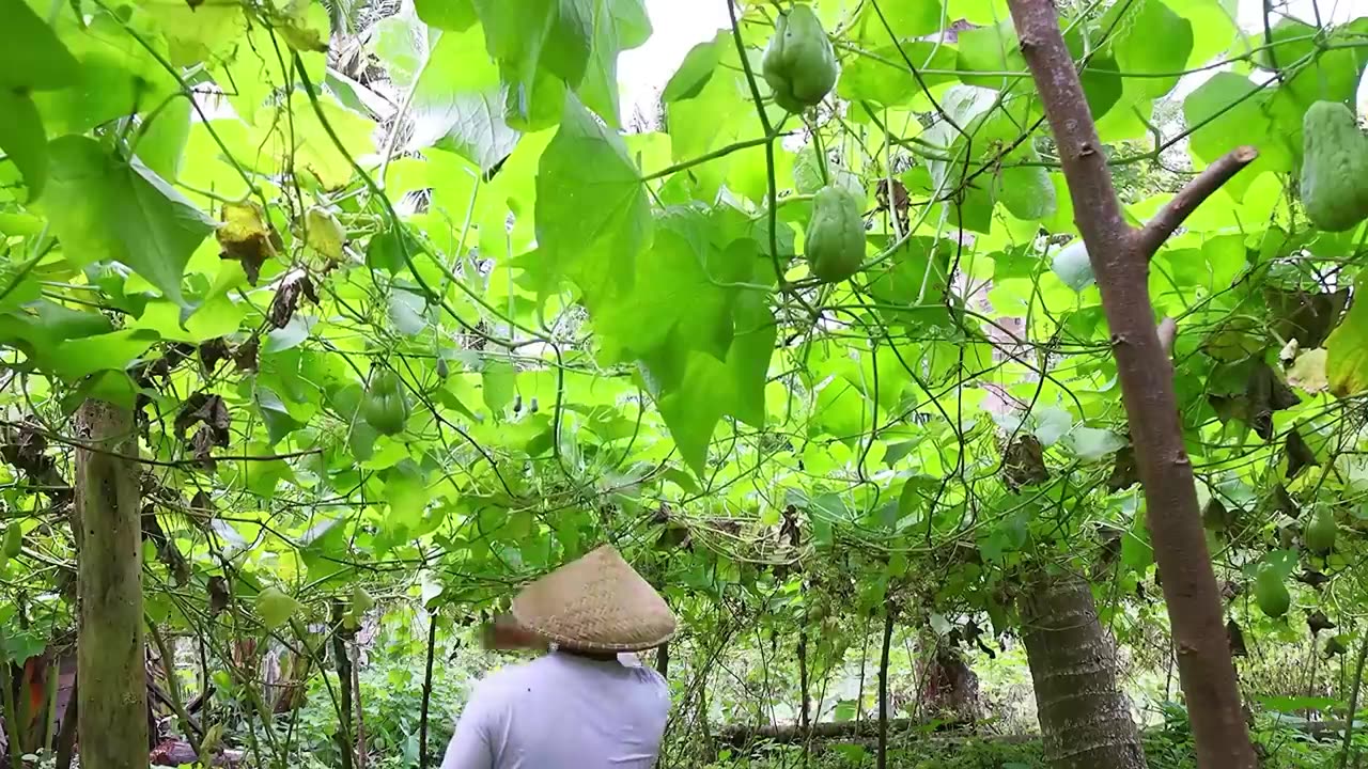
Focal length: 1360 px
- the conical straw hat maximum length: 0.41 meters
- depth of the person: 3.41 meters
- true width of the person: 0.51 meters
